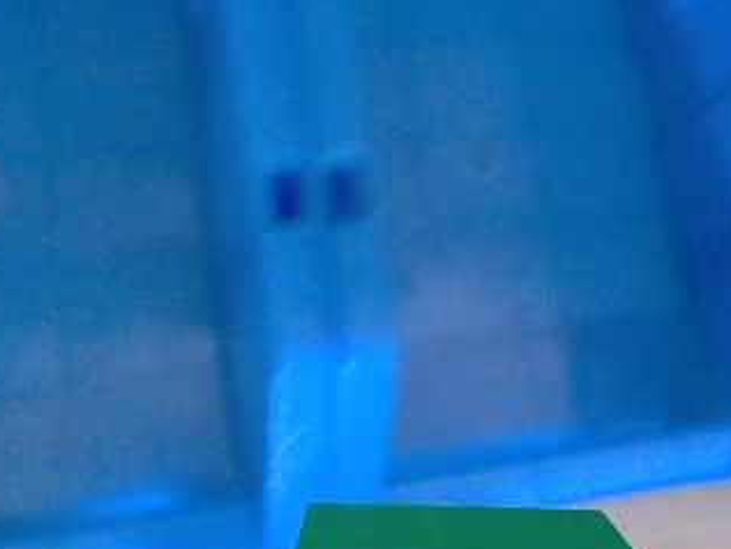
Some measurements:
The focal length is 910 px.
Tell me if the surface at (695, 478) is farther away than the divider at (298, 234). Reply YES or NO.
YES
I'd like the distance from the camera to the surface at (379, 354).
It's about 16.1 cm away.
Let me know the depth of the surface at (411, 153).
I'd say 29.2 cm.
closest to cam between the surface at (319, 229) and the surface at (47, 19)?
It's the surface at (319, 229).
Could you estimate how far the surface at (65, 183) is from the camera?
Approximately 26.9 cm.
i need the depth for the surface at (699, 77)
Roughly 28.1 cm.
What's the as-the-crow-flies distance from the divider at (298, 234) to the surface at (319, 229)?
Somewhere around 0.4 cm.
